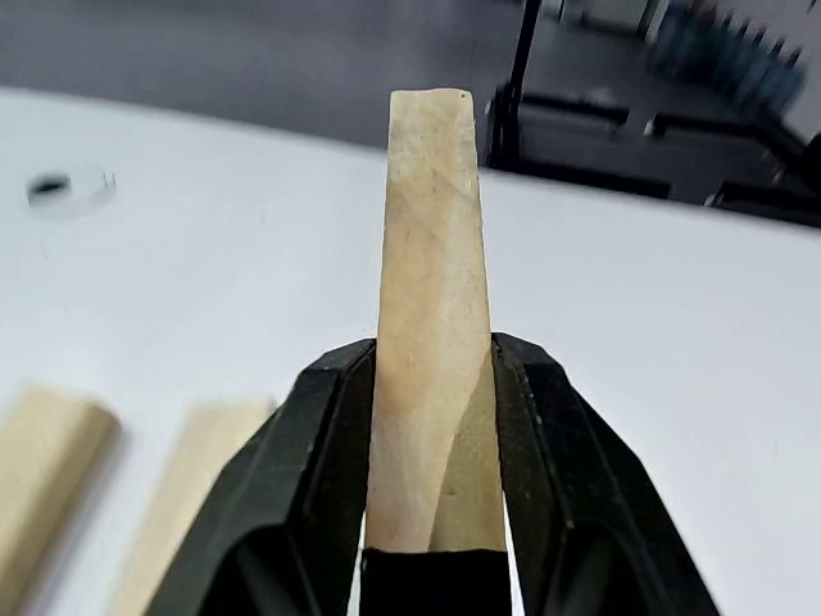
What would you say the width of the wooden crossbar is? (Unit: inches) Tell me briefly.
I'd estimate 1.1 inches.
